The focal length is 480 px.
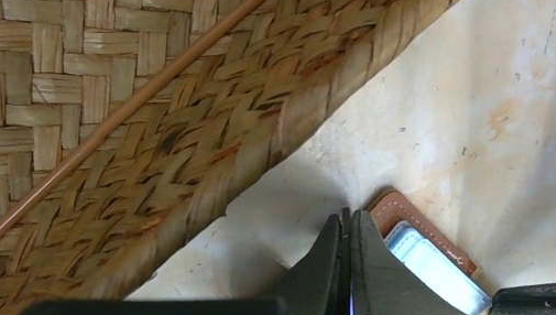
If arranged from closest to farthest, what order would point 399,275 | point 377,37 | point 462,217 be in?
point 377,37 → point 399,275 → point 462,217

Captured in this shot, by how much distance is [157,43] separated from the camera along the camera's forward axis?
0.115 meters

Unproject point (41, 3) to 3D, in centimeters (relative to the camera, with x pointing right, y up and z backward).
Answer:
(-4.8, 3.2, -10.6)

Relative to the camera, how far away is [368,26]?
2.74 inches

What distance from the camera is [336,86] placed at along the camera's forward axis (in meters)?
0.064

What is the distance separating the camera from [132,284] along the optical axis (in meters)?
0.066

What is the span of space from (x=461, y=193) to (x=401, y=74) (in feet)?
0.178

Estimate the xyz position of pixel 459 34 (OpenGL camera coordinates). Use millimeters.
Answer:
(56, 38, -141)

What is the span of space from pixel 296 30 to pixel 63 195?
0.063 metres

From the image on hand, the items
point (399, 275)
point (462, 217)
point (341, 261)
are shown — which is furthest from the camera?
point (462, 217)

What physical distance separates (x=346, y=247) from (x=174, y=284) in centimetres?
5.0

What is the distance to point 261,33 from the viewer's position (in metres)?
0.108

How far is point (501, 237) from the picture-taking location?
0.180 m

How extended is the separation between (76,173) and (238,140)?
0.193 feet

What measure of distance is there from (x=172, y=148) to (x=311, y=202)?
6.3 centimetres

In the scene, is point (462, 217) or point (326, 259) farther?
point (462, 217)

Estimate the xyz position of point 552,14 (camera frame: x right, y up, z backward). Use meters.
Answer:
(0.093, 0.049, -0.150)

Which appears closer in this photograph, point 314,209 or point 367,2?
point 367,2

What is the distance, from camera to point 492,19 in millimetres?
143

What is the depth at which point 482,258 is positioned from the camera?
0.181m

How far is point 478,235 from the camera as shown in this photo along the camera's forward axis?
0.575ft

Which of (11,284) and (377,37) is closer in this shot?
(377,37)

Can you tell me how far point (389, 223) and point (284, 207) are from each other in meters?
0.037
